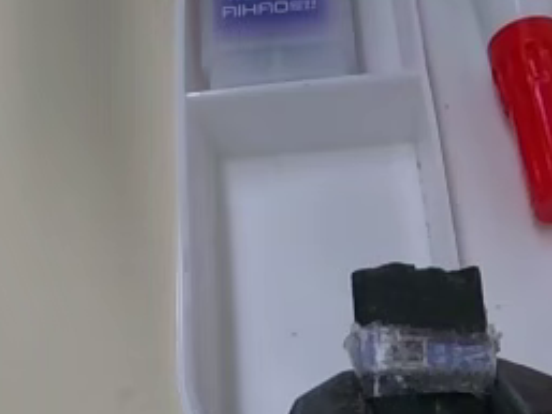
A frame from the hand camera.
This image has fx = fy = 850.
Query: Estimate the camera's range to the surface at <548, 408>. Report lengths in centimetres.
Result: 7.5 cm
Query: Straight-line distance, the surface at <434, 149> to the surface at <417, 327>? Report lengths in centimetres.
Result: 7.0 cm
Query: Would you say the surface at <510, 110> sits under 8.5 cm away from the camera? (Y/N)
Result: N
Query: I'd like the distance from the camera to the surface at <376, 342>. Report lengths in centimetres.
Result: 8.9 cm
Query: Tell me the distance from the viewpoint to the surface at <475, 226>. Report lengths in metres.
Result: 0.151 m
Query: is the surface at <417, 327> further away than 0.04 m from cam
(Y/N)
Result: Y
